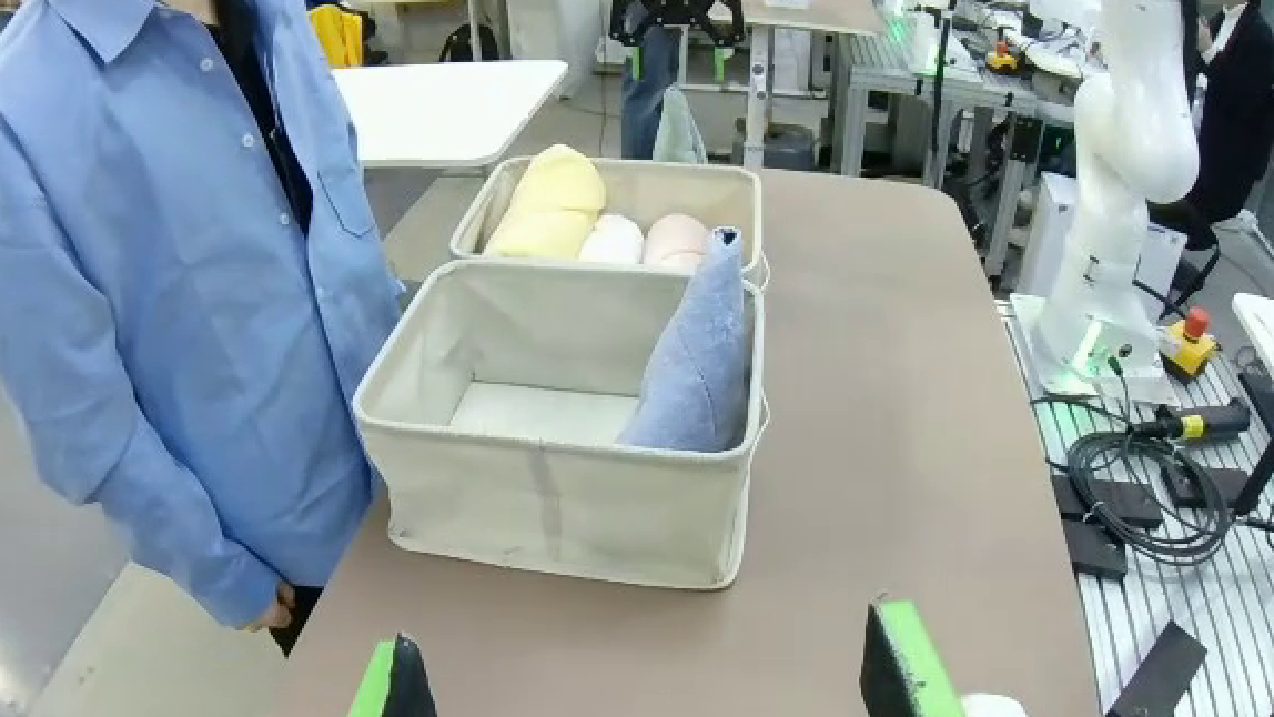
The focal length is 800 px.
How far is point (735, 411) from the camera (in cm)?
61.0
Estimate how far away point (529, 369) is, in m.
0.754
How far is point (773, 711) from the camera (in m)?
0.504
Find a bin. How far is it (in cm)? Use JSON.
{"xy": [498, 402], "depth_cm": 74.9}
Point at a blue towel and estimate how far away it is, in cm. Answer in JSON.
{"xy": [693, 380], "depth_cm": 58.3}
